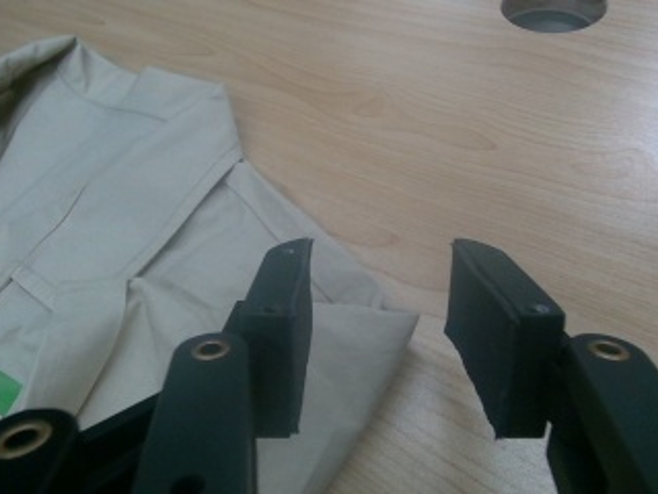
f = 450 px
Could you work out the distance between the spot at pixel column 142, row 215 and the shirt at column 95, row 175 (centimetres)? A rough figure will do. 4 cm.
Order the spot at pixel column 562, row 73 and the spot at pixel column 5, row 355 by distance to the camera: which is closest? The spot at pixel column 5, row 355.
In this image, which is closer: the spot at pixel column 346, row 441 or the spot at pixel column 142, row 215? The spot at pixel column 346, row 441.
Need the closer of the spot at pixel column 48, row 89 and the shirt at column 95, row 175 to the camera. The shirt at column 95, row 175.
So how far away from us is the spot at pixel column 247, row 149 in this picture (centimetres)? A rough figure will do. 20 cm.
